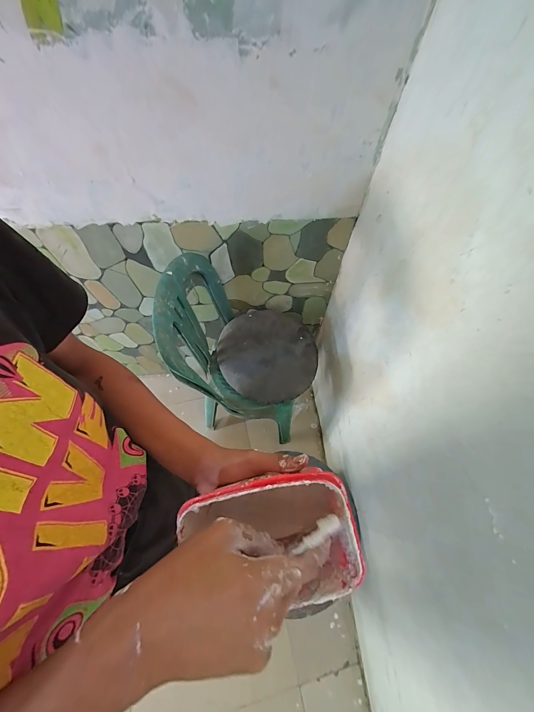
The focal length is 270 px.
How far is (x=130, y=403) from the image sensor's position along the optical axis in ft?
1.156

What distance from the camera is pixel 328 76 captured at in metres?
0.523

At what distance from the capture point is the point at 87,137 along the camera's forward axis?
575 mm

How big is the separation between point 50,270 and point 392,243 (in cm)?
67.8

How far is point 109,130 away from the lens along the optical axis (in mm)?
569

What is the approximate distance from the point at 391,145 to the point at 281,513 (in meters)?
0.828

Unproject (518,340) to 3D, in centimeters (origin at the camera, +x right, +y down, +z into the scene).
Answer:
(33.1, -2.1, 35.4)

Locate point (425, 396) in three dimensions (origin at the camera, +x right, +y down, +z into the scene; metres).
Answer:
(0.335, 0.087, 0.567)

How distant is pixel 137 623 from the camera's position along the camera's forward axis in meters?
0.169

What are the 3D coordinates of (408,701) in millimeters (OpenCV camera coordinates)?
(365, 894, 695)

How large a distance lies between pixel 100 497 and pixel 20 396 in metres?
0.132

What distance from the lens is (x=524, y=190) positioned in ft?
1.118

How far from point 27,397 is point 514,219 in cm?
57.3

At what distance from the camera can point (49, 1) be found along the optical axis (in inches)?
16.26

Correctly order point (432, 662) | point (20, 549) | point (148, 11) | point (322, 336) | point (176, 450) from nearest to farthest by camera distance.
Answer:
1. point (20, 549)
2. point (176, 450)
3. point (148, 11)
4. point (432, 662)
5. point (322, 336)

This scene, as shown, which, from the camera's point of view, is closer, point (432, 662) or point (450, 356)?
point (450, 356)

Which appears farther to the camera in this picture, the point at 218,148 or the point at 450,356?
the point at 218,148

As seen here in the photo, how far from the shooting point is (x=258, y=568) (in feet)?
0.599

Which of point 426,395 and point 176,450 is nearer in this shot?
point 176,450

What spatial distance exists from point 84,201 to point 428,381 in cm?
95.0

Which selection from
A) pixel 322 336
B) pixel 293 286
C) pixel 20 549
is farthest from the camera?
pixel 322 336

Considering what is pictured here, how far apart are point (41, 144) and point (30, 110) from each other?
0.206ft

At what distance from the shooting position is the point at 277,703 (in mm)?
965
